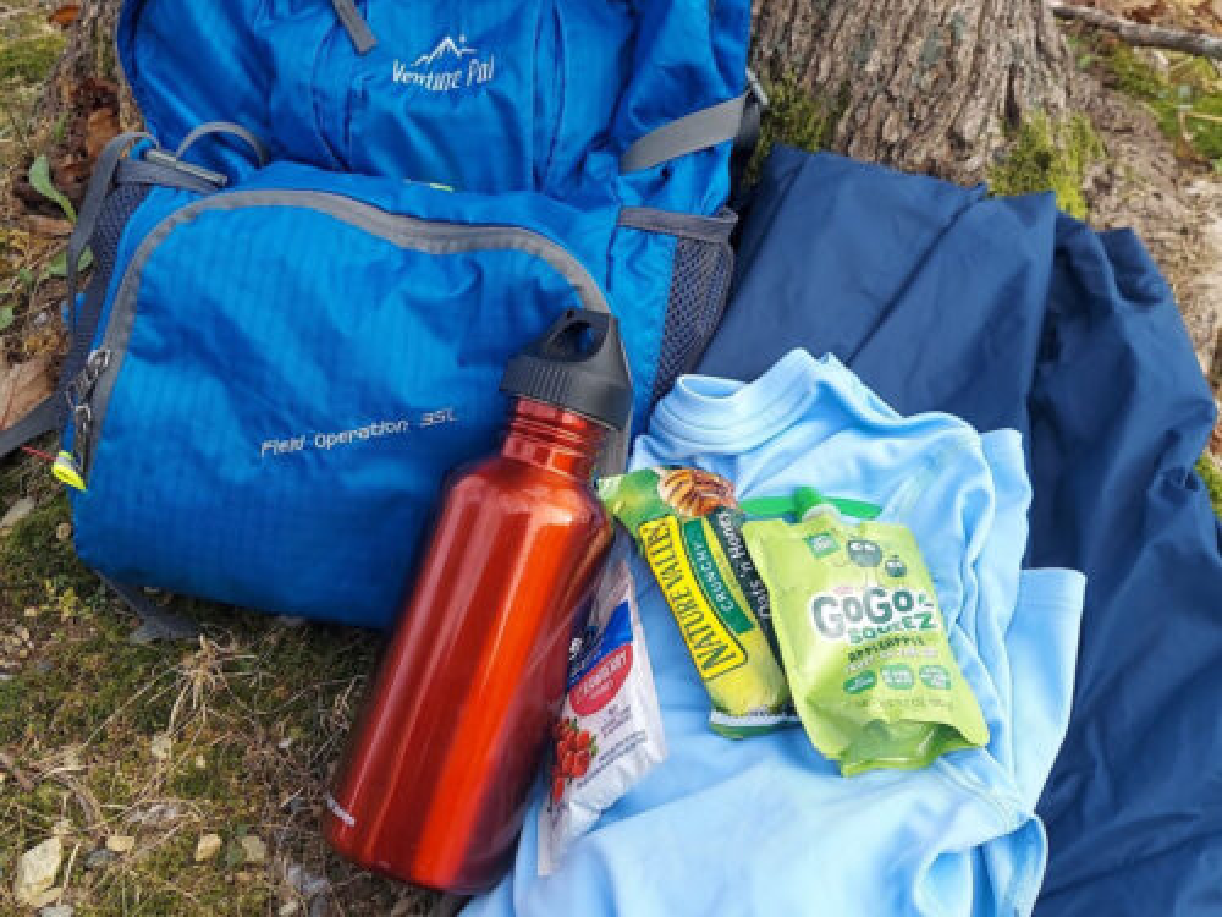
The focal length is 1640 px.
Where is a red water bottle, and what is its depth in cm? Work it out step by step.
Position in the image: (487, 629)
Edge pixels: (404, 879), (595, 316)
Size in pixels = sqrt((595 - 404)**2 + (879 - 316)**2) = 595 px
Physical size ~ 26.4 cm
Distance from the camera = focal length * physical size / size in pixels = 1640 * 26.4 / 595 = 72.8 cm
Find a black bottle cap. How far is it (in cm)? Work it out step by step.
Position in the image: (578, 368)
Edge pixels: (512, 358), (631, 382)
Size in pixels = sqrt((631 - 512)**2 + (382 - 358)**2) = 121 px
Physical size ~ 5.4 cm
Distance from the camera = focal length * physical size / size in pixels = 1640 * 5.4 / 121 = 73.2 cm
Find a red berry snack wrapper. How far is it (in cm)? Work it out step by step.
Position in the image: (602, 717)
Edge pixels: (553, 871), (629, 546)
Size in pixels = sqrt((629 - 553)**2 + (871 - 546)**2) = 334 px
Physical size ~ 14.9 cm
Distance from the camera = focal length * physical size / size in pixels = 1640 * 14.9 / 334 = 73.2 cm
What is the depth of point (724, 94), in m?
0.820
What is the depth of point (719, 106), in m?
0.818
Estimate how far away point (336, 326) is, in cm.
76.3
